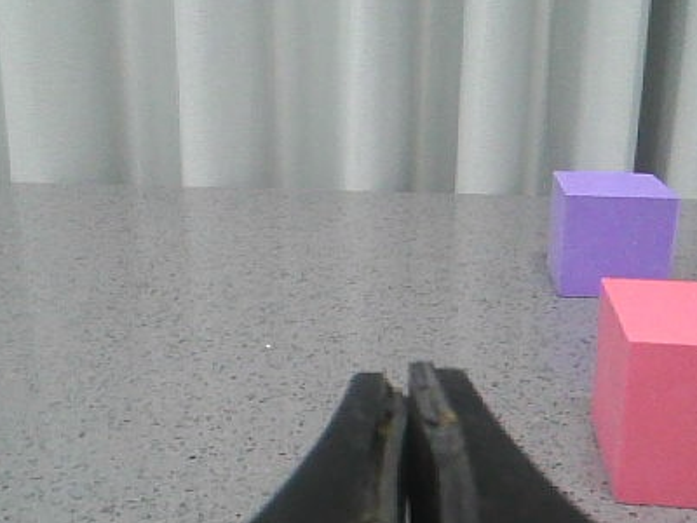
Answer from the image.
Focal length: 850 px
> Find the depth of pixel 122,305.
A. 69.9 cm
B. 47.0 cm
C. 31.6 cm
B.
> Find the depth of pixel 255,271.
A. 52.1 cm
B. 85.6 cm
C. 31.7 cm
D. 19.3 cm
A.
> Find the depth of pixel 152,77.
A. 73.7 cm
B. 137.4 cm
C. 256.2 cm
A.
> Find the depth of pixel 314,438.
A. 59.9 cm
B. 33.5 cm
B.
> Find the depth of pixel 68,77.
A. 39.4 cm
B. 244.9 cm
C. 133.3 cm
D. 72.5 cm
D.
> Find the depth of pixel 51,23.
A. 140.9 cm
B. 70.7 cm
B.
